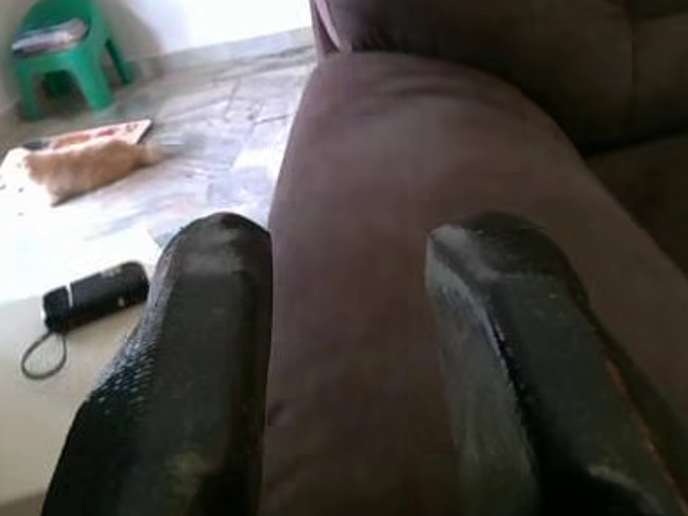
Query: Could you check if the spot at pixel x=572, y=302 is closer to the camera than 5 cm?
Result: no
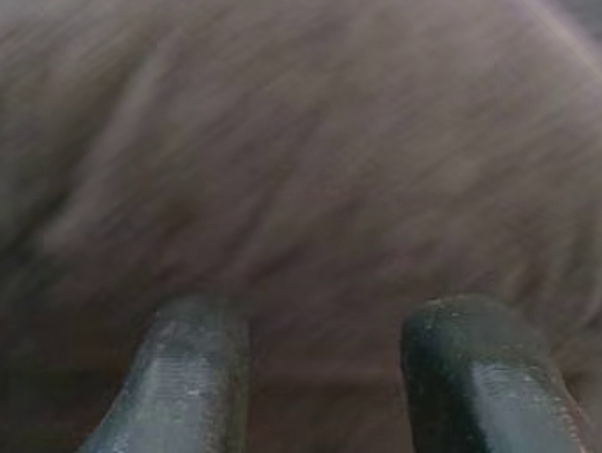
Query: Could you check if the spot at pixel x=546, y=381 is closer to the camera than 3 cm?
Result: no
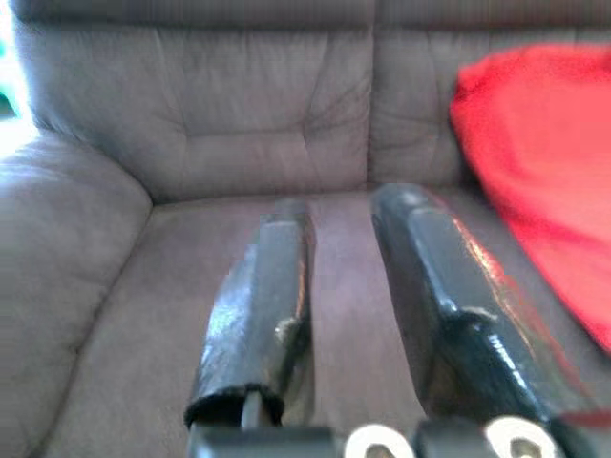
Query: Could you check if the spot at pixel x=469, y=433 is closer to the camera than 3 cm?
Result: no
